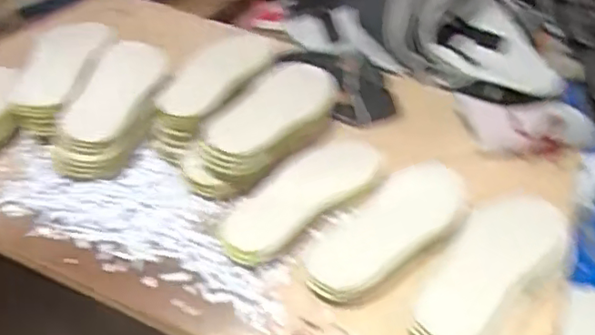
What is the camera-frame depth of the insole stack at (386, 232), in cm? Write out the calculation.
Edge pixels: (315, 293), (455, 172)
Real span across the line of sight ~ 20.0 cm
Span in pixels = sqrt((455 - 315)**2 + (293 - 172)**2) = 185 px
Focal length ~ 600 px
Distance from the camera = focal length * real span / span in pixels = 600 * 20.0 / 185 = 64.9 cm
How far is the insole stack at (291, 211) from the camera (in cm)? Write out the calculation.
Edge pixels: (225, 254), (374, 146)
Real span across the line of sight ~ 21.2 cm
Span in pixels = sqrt((374 - 225)**2 + (254 - 146)**2) = 184 px
Distance from the camera = focal length * real span / span in pixels = 600 * 21.2 / 184 = 69.1 cm
